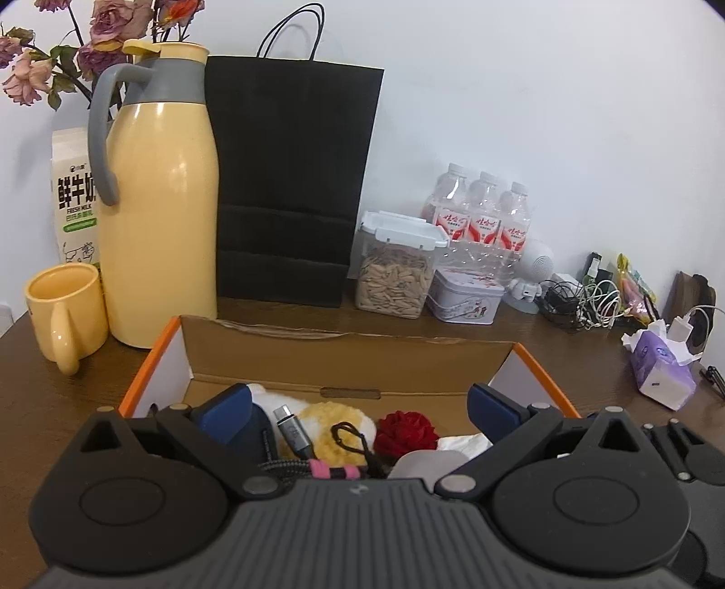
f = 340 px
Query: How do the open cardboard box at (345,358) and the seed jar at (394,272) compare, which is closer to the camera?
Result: the open cardboard box
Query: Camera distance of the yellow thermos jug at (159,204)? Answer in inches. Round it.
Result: around 10 in
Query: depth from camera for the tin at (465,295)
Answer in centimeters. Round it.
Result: around 48 cm
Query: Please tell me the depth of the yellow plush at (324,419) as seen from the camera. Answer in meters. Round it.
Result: around 0.21 m
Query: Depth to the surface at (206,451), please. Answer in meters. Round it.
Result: around 0.07 m
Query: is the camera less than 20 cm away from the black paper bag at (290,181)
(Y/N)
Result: N
